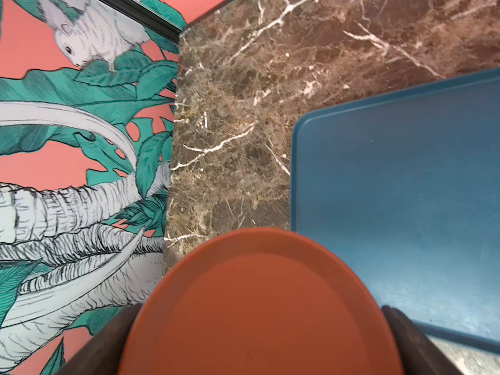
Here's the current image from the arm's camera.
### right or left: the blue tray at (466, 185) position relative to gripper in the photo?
right

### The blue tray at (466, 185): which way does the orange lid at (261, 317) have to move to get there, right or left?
right

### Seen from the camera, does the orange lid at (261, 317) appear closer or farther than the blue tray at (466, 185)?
closer

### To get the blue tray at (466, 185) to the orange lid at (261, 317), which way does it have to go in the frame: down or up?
down

